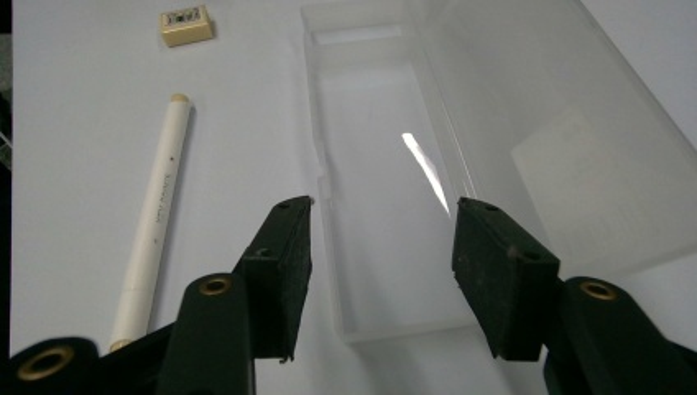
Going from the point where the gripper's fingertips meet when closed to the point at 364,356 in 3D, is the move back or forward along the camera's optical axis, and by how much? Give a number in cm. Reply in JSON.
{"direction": "forward", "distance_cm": 3.8}

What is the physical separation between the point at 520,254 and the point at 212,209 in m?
0.15

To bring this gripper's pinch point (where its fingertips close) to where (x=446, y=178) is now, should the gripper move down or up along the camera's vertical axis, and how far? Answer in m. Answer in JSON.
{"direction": "up", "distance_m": 0.019}

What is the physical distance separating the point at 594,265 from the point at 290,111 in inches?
6.75

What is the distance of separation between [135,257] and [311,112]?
0.12 metres

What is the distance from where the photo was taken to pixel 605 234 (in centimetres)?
11.5

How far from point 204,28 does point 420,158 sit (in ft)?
0.58

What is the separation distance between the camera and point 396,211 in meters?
0.18

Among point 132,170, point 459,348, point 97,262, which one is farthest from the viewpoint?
point 132,170

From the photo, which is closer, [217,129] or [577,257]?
[577,257]

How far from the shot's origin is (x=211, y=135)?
21.1 cm

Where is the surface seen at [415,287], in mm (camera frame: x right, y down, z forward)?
(31, 41, 164)

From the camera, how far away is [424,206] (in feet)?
0.60

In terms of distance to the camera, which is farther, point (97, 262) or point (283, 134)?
point (283, 134)

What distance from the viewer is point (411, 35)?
24.8 centimetres

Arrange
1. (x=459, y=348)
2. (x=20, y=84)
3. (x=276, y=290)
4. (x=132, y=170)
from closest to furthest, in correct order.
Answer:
(x=276, y=290) → (x=459, y=348) → (x=132, y=170) → (x=20, y=84)

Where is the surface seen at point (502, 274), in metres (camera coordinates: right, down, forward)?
(0.033, 0.016, 0.076)

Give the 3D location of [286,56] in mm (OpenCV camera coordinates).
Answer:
(-41, -96, 242)

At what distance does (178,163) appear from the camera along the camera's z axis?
196 millimetres

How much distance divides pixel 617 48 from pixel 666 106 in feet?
0.17

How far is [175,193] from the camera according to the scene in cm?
19.2

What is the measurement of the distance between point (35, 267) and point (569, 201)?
24.0 cm

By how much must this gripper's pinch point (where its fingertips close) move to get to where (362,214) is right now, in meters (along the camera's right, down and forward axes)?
(-0.001, 0.000, 0.070)

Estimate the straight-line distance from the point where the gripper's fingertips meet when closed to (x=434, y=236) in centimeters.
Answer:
7.2

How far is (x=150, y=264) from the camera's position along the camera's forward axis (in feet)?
0.54

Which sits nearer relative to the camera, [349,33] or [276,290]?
[276,290]

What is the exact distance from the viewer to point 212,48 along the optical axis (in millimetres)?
249
